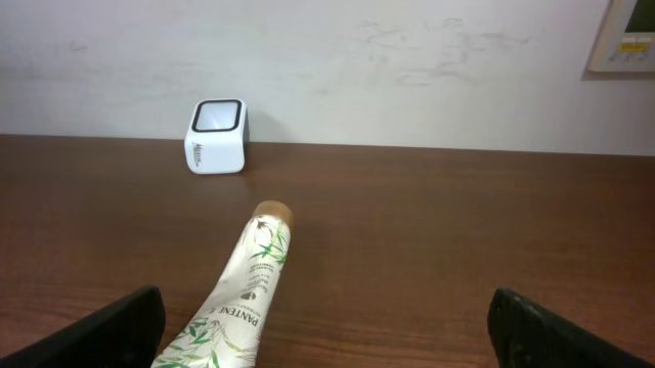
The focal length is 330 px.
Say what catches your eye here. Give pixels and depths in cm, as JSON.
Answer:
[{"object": "wall", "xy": [328, 61], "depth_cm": 55.5}]

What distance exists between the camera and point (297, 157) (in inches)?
22.66

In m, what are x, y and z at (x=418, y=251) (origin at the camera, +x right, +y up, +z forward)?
(0.102, -0.076, 0.362)

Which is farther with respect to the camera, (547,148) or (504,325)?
(547,148)

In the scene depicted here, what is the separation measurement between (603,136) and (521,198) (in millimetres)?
254

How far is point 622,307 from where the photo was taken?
296 mm

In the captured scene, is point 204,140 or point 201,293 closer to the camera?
point 201,293

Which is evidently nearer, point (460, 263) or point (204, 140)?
point (460, 263)

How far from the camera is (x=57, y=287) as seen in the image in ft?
1.059

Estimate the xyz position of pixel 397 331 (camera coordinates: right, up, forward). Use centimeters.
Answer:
(6.1, -12.4, 27.5)

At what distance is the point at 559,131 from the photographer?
568mm

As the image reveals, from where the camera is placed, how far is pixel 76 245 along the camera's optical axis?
14.90 inches

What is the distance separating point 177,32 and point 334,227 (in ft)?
1.426

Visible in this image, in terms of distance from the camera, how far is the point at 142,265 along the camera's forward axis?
1.142ft

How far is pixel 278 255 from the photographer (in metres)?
0.304

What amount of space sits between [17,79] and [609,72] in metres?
1.044

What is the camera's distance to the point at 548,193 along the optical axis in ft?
1.529

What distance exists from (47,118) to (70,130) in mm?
47
